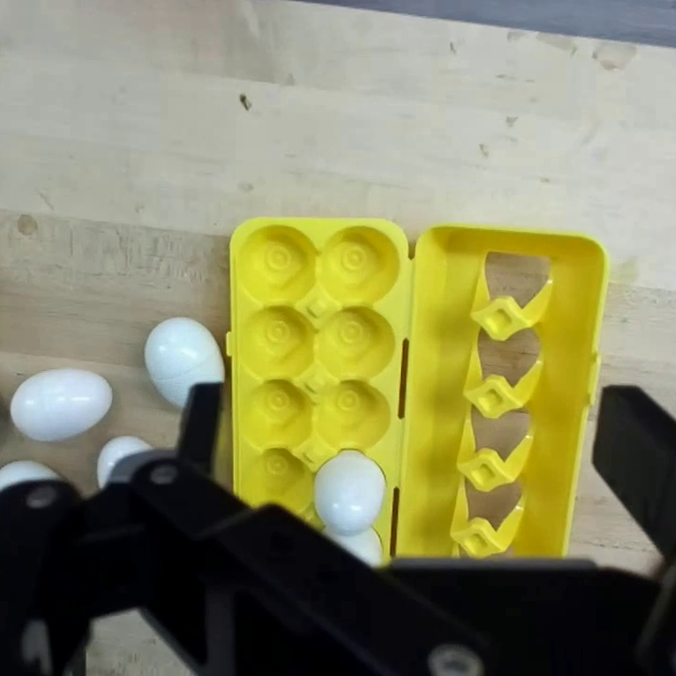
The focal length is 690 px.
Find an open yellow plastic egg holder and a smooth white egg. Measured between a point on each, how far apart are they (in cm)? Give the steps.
Open yellow plastic egg holder: pixel (318, 357), depth ~ 41.8 cm
Smooth white egg: pixel (349, 490), depth ~ 41.5 cm
Difference across the image ~ 8.3 cm
Depth difference = 41.8 - 41.5 = 0.3 cm
Straight-line distance = sqrt(difference across the image**2 + depth difference**2) = sqrt(8.3**2 + 0.3**2) = 8.3 cm
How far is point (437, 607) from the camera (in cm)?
7.8
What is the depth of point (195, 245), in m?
0.427
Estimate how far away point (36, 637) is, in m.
0.082
